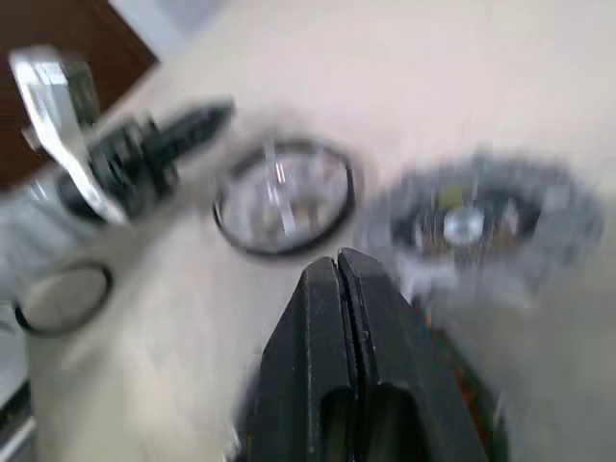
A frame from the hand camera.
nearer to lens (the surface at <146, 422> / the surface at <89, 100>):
The surface at <146, 422>.
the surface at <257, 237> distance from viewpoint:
0.23 m.
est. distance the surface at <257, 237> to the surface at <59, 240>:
0.18 m.
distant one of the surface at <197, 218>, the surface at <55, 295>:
The surface at <55, 295>.
